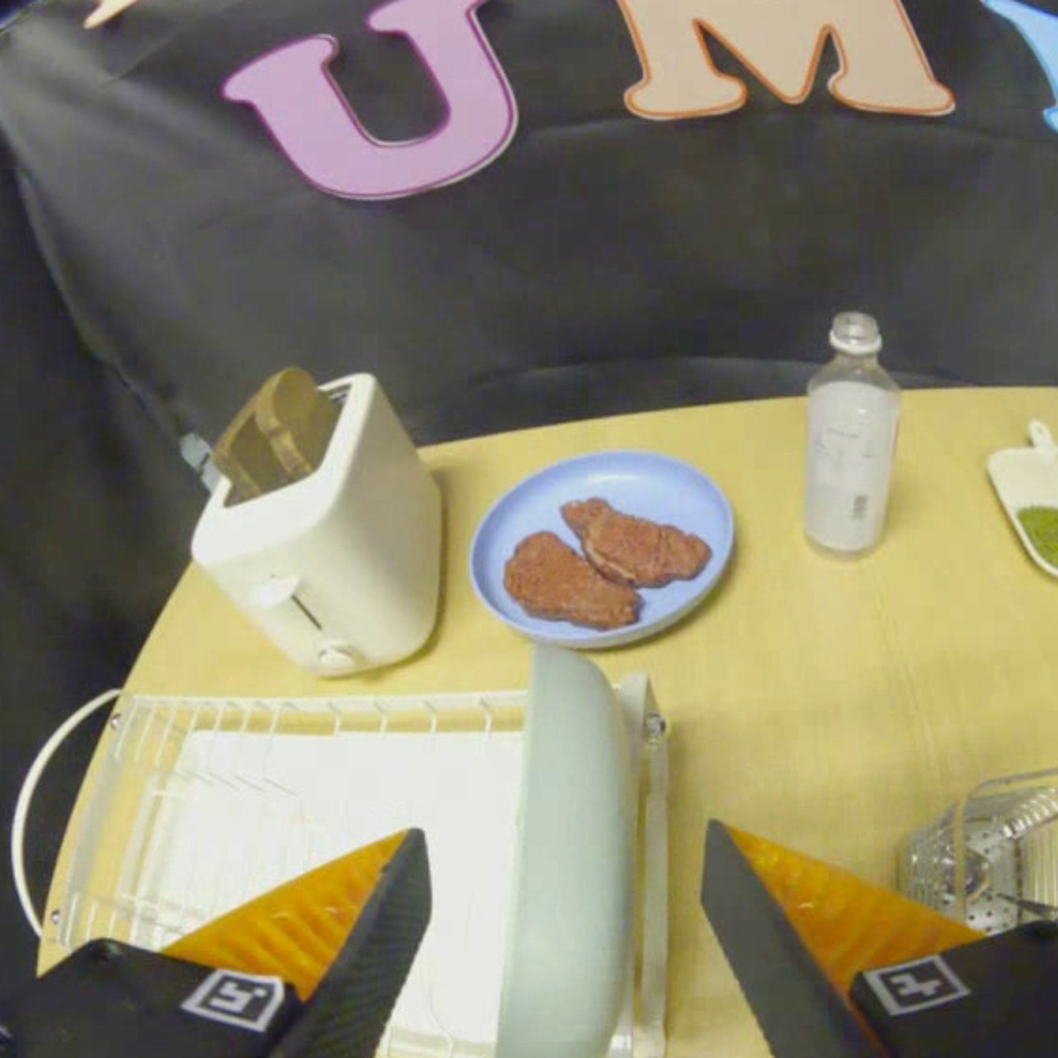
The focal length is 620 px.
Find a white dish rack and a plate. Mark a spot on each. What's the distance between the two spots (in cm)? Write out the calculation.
White dish rack: pixel (245, 784), depth ≈ 40.6 cm
Plate: pixel (645, 483), depth ≈ 51.4 cm
Difference in the image plane ≈ 41.8 cm
Depth difference = 51.4 − 40.6 = 10.8 cm
Distance = √(difference in the image plane² + depth difference²) = √(41.8² + 10.8²) = 43.2 cm
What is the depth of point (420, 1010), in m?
0.271
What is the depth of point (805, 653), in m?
0.386
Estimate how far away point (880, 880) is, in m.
0.271
